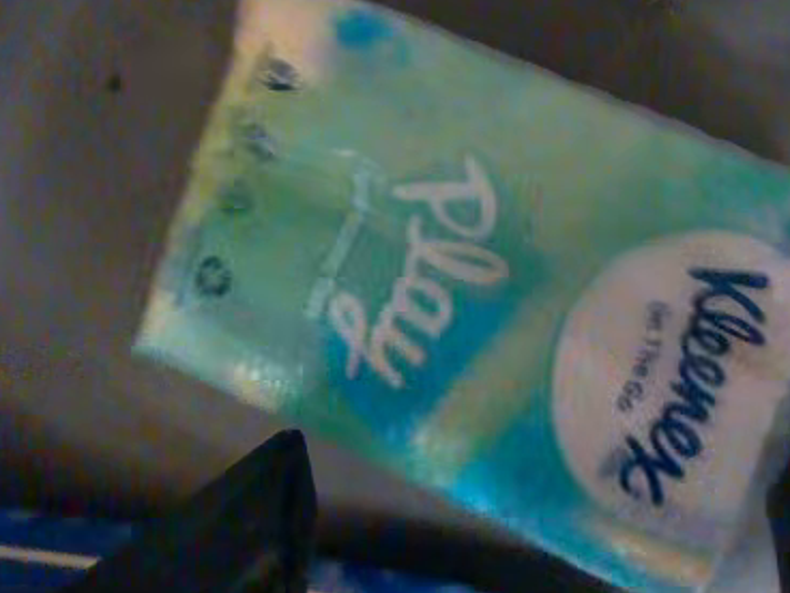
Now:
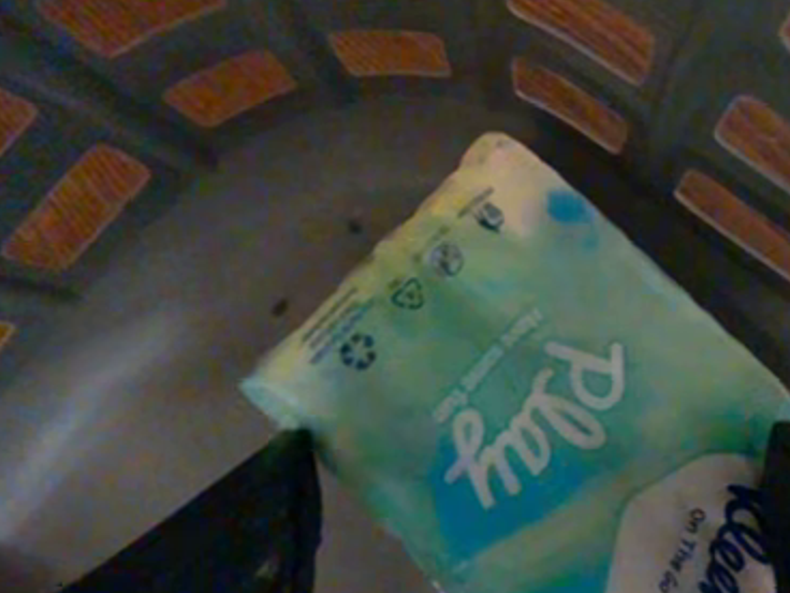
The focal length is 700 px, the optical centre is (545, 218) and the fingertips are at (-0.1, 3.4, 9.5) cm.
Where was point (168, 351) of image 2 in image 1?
[1, 162]
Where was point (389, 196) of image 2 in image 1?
out of view
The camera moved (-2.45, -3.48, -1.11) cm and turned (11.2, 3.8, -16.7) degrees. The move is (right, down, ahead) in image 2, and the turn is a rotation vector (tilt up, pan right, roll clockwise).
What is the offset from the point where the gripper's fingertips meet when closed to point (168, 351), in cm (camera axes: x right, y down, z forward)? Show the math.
Match in image 1: (1, 162)
Lens distortion: small
Corrected for the turn = (1, 162) rotated by (-11.2, -3.8, 16.7) degrees = (-44, 131)
Parallax in y = 131 - 351 = -220 px
Pixels from centre = 131 - 218 = -87 px
Depth = (focal length × move down - pixels from centre × move ahead) / parallax = (700 × (-3.48) - (-87) × (-1.11)) / (-220) = (-2436 - 96.57) / (-220) = -2532.57 / (-220) = 11.5 cm
Right of the camera = (x - centre x) × depth / focal length = (168 - 545) × 11.5 / 700 = -6.2 cm
Down from the camera = (y - centre y) × depth / focal length = (351 - 218) × 11.5 / 700 = 2.2 cm
Offset = (right, down, depth) - fingertips = (-6.2, 2.2, 11.5) - (-0.1, 3.4, 9.5) = (-6.1, -1.2, 2.0) cm
If I closed now, would that point be between the fingertips? no
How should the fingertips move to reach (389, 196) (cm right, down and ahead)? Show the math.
Match in image 1: out of view, so can't triangulate
Depth ≈ 12.0 cm
Right of the camera = (x - centre x) × depth / focal length = (389 - 545) × 12.0 / 700 = -2.7 cm
Down from the camera = (y - centre y) × depth / focal length = (196 - 218) × 12.0 / 700 = -0.4 cm
Offset = (right, down, depth) - fingertips = (-2.7, -0.4, 12.0) - (-0.1, 3.4, 9.5) = (-2.6, -3.8, 2.5) cm
If I closed now, would that point be between the fingertips? no
